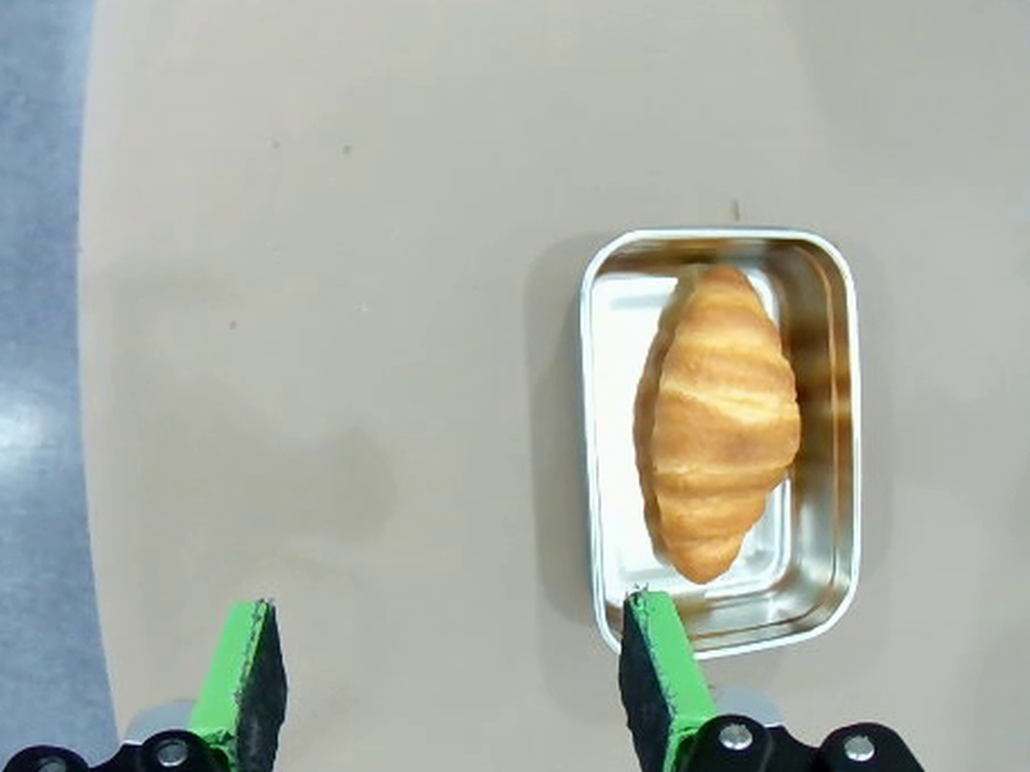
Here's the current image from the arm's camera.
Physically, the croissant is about 0.145 m in length.
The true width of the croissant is 0.076 m.
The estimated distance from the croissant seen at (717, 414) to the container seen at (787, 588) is 0.111 m.
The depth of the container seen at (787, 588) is 0.391 m.
